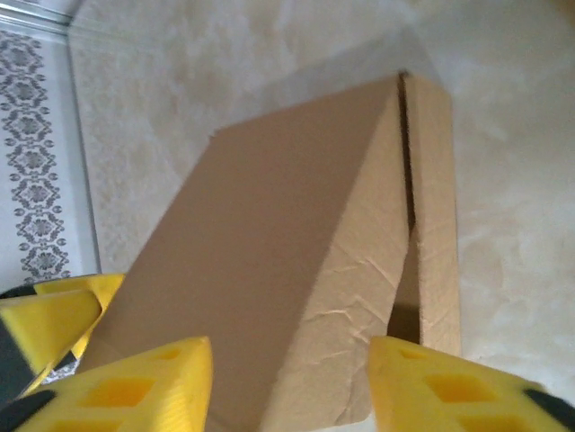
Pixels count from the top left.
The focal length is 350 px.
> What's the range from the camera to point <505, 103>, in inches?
6.7in
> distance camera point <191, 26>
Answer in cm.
34.9cm
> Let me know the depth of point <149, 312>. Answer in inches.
6.4in
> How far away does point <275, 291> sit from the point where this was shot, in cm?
12.4cm
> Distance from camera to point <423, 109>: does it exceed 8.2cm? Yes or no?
yes
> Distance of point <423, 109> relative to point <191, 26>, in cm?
28.1cm
